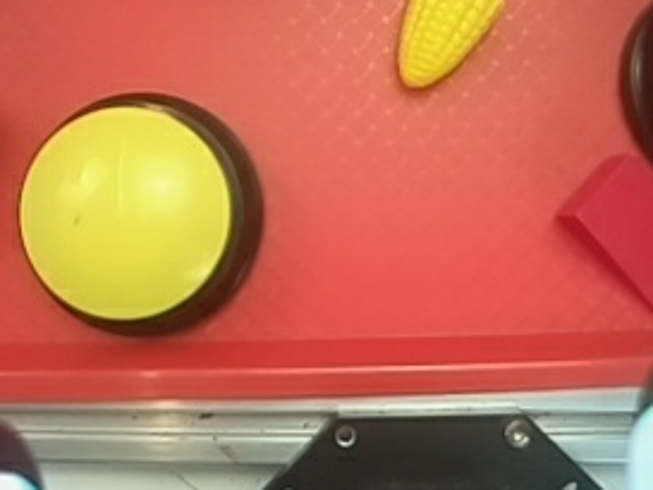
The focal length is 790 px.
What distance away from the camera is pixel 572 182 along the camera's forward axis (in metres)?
0.313

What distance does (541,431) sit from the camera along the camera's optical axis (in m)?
0.309

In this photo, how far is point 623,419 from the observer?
314mm

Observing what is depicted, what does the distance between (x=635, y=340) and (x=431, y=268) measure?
0.085m

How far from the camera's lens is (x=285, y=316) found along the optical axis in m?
0.318

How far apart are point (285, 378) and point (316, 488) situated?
0.045 metres

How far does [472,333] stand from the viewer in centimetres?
31.6

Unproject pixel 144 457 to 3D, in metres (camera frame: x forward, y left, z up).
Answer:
(0.327, 0.074, -0.086)

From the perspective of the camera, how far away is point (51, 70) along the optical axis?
0.317 m

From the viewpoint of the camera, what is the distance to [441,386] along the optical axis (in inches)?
12.10

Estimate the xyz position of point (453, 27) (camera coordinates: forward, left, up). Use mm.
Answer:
(297, -48, 83)

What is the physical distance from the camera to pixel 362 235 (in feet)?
1.034

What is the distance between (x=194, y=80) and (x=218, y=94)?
0.45 inches

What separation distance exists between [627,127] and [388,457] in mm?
163

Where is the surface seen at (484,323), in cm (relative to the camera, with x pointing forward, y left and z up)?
(31.6, -6.3, -3.2)

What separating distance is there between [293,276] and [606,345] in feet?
0.414

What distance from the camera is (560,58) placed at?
0.312 meters

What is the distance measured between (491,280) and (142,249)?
135 millimetres
